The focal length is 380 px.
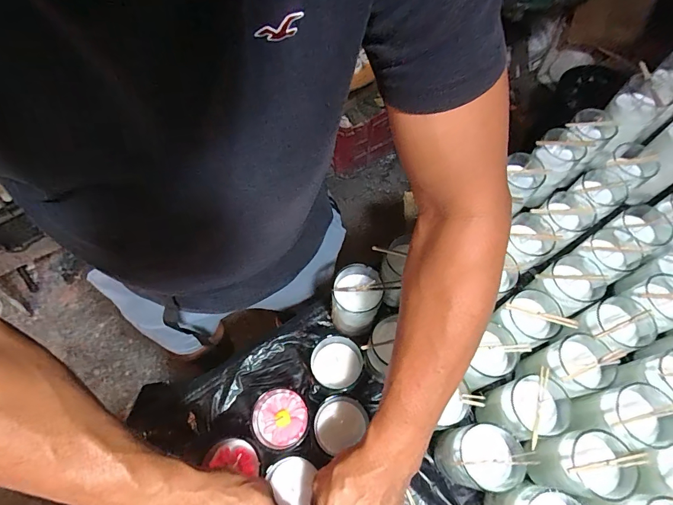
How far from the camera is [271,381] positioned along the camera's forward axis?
1.804ft

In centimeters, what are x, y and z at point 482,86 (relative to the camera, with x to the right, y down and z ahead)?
(9.6, -10.9, 24.9)

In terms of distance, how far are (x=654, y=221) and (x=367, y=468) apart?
0.54 metres

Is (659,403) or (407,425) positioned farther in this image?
(659,403)

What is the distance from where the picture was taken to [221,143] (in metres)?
0.26

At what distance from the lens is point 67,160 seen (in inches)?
9.56

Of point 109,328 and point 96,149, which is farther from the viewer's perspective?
point 109,328

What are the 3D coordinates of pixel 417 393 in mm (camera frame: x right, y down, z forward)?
(70, 122, 328)

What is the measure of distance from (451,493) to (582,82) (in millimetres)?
1526

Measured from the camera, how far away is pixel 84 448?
0.29 meters

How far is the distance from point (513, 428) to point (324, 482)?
228mm

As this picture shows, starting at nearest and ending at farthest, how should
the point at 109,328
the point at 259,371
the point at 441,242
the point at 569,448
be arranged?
1. the point at 441,242
2. the point at 569,448
3. the point at 259,371
4. the point at 109,328

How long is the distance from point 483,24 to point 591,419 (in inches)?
18.25

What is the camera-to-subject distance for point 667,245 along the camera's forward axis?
0.53 metres

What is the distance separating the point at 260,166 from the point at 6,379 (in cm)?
24.3

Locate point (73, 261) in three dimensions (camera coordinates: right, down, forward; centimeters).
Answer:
(-98.8, 3.5, 142.1)

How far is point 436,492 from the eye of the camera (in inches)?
19.20

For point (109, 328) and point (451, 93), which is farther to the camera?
point (109, 328)

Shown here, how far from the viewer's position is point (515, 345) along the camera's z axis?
44.8 cm

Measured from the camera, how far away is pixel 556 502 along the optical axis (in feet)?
1.31

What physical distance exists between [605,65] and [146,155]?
5.511ft

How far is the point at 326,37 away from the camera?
226 mm

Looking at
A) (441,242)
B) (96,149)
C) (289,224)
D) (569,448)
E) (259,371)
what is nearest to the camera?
(96,149)
